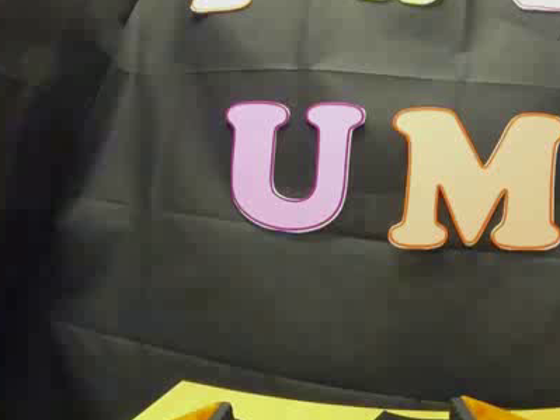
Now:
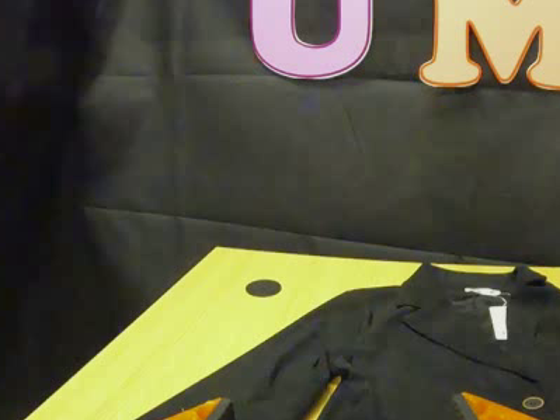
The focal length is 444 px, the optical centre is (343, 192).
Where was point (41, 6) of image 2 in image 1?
[33, 120]
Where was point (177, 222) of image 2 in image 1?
[145, 350]
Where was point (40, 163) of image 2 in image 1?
[15, 277]
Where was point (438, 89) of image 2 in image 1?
[405, 250]
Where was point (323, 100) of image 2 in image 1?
[295, 252]
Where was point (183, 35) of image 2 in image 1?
[164, 169]
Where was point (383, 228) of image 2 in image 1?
[346, 375]
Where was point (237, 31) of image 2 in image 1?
[218, 173]
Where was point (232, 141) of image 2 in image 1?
[203, 280]
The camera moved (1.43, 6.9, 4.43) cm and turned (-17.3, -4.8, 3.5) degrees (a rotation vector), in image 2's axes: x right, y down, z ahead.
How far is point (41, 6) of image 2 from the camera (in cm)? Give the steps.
Same point in image 1: (33, 120)
Lens distortion: too large to triangulate
Depth by eye ≈ 61.8 cm
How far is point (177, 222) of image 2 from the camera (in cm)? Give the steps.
Same point in image 1: (145, 350)
Lens distortion: too large to triangulate
Depth by eye ≈ 93.5 cm
